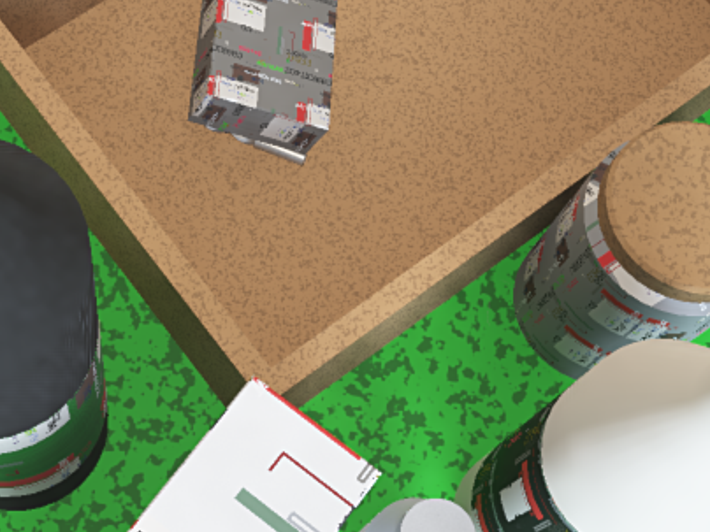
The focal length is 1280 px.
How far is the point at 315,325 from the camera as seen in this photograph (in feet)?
2.151

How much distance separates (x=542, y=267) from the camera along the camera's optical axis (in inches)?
24.69

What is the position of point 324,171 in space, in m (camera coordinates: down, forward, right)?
(-0.051, 0.687, -0.017)

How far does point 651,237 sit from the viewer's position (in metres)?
0.549

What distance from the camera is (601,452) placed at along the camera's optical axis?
0.450 m

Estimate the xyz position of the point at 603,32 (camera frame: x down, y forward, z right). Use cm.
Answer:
(-13.2, 74.4, 14.0)

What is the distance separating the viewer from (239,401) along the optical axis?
45.5 centimetres

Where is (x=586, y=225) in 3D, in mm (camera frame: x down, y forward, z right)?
(-17, 569, 100)

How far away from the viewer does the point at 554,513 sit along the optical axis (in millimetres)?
496

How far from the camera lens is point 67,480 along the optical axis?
579mm

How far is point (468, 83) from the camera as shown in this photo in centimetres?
71.9

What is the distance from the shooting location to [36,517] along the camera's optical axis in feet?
1.976
